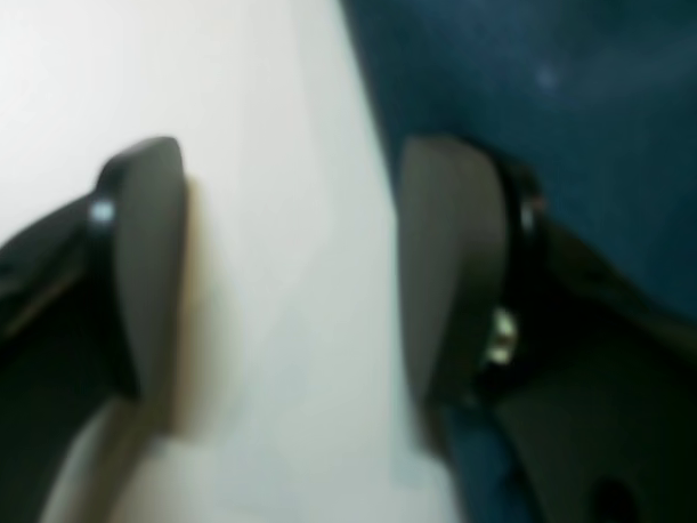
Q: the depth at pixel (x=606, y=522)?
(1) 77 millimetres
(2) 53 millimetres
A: 1
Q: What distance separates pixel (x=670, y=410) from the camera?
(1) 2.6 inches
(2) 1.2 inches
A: 1
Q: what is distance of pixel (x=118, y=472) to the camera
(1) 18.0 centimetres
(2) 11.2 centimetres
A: 2
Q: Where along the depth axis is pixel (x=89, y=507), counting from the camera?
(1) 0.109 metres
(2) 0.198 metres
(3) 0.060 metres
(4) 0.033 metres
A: 1
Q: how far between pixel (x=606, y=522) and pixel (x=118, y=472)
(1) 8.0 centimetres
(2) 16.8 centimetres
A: 1
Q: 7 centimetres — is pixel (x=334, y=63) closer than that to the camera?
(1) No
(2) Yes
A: 1
